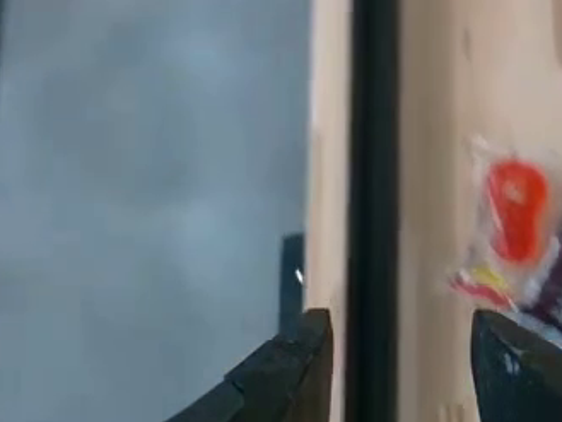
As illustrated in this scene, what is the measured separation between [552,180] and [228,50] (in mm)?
1225

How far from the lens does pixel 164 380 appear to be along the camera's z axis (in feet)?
4.184

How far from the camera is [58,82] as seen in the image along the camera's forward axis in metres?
1.574

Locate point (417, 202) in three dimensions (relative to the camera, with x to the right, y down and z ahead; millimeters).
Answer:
(62, -4, 243)

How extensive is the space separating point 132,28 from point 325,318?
5.033 ft

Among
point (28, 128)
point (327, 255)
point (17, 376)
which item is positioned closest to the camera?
point (327, 255)

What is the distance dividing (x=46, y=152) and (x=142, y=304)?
0.512 metres

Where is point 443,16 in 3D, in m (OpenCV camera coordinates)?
(0.075, -0.090, 0.253)

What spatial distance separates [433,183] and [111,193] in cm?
128.2

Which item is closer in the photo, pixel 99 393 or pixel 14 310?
pixel 99 393

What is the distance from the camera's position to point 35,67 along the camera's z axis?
1622mm

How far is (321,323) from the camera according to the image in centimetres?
9.6

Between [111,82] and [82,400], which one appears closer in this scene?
[82,400]

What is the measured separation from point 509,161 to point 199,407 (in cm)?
19.7

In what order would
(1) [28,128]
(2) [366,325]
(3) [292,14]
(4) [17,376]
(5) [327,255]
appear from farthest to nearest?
(1) [28,128] > (4) [17,376] > (3) [292,14] > (5) [327,255] > (2) [366,325]

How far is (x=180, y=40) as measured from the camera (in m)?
1.430

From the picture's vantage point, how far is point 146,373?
129.8 cm

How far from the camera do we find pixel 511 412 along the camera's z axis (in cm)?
7.9

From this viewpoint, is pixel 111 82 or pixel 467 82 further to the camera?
pixel 111 82

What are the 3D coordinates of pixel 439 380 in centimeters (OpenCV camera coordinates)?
(6.8, 7.2, 22.6)

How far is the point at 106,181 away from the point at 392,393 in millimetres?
1315

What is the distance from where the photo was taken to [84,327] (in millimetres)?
1396

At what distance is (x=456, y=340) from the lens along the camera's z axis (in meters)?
0.226
